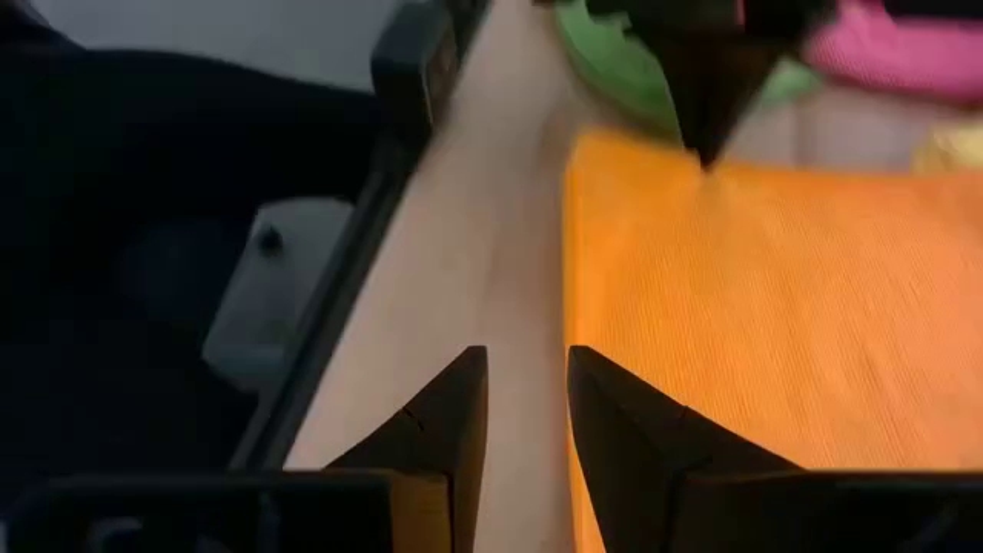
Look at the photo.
- Suppose the image is cut down the middle and the two halves trade places. Would the part of the orange towel at pixel (x=770, y=292) then sit in the left-hand half?
= yes
- Would the part of the orange towel at pixel (x=770, y=292) survive a crop that discards the right half of the image?
= no
